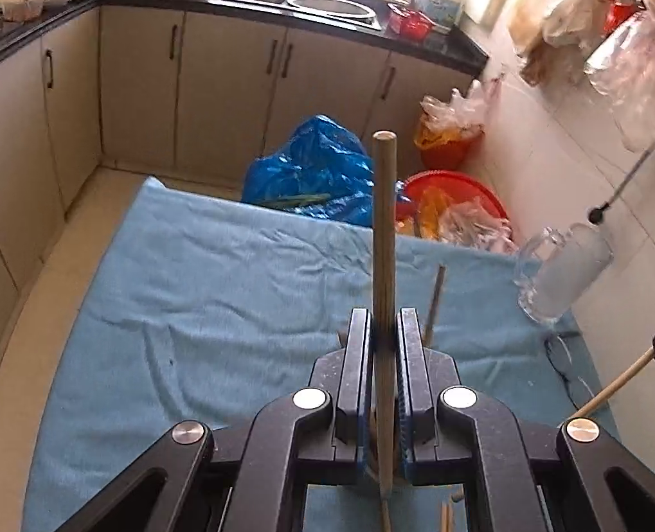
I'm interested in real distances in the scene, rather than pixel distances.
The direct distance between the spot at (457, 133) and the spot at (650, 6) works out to 0.80m.
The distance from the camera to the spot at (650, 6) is 0.34m.
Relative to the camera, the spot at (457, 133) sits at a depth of 1.13m.
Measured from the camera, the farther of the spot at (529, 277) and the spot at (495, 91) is the spot at (495, 91).
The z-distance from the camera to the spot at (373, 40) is 1.15m.
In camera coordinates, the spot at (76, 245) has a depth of 1.26m.
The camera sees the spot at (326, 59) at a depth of 1.21m.
